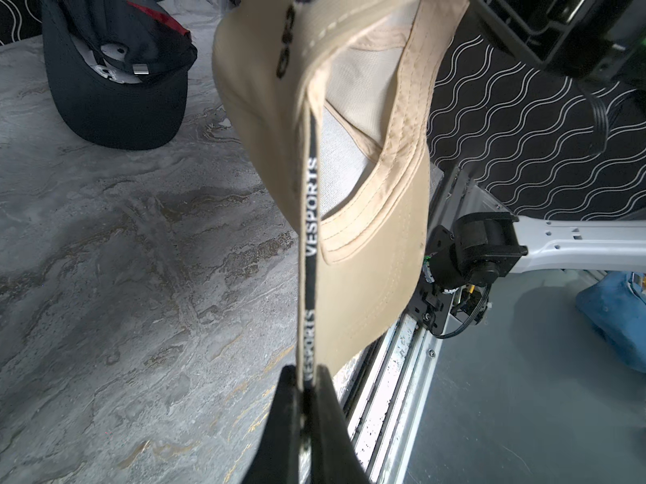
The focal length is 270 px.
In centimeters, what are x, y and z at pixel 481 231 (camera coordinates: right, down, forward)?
(21.9, -1.5, 39.0)

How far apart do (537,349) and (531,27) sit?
526 mm

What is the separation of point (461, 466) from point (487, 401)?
0.100m

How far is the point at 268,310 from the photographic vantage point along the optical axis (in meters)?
0.371

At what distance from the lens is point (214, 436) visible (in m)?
0.300

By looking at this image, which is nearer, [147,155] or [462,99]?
[147,155]

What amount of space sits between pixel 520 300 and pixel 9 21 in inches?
38.49

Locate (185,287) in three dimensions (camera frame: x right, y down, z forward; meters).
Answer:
(-0.179, 0.055, 0.343)

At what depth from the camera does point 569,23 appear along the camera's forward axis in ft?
0.550

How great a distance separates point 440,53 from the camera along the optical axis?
0.636ft

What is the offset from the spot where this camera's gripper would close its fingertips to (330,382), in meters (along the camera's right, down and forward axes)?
(0.008, -0.006, -0.012)

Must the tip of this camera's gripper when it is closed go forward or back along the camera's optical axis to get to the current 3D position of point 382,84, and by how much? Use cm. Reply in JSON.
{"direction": "forward", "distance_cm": 9.9}

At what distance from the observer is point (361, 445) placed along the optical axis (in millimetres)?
352

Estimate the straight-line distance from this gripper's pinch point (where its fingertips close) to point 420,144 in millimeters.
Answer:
185

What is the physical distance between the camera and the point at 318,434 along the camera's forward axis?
6.7 cm

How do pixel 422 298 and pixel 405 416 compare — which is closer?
pixel 405 416

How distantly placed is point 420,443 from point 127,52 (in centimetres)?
66.5

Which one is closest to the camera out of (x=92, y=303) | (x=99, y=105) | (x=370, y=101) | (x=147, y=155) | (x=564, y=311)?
(x=370, y=101)

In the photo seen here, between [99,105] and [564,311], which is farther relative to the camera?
[564,311]

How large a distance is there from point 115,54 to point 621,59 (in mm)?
544

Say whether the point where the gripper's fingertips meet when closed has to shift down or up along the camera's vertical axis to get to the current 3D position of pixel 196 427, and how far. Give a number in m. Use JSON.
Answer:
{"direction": "down", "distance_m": 0.143}

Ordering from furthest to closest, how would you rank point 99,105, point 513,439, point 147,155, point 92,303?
point 513,439 → point 147,155 → point 99,105 → point 92,303

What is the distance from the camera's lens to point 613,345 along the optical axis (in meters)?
0.572

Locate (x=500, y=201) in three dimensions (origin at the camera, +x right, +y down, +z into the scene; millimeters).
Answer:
(423, -94, 672)

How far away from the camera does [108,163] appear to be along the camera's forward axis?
364 mm

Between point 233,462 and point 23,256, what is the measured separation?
1.051 ft

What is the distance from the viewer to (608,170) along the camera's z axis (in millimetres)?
525
